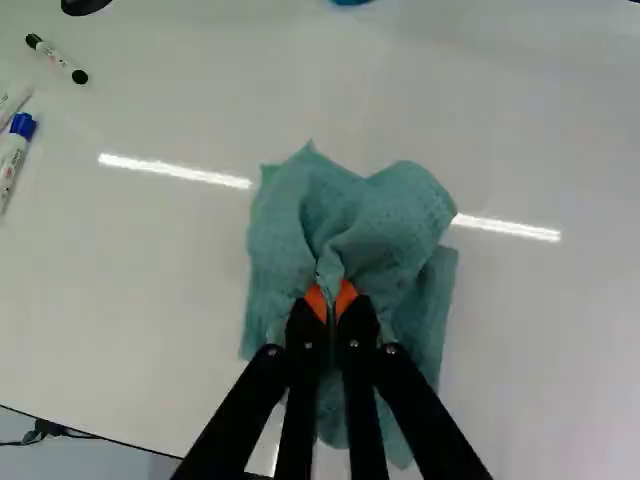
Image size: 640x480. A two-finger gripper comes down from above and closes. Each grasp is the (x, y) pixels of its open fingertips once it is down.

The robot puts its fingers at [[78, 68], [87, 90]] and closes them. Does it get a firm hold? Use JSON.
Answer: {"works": true}

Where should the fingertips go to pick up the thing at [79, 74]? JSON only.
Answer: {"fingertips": [[61, 97], [103, 62]]}

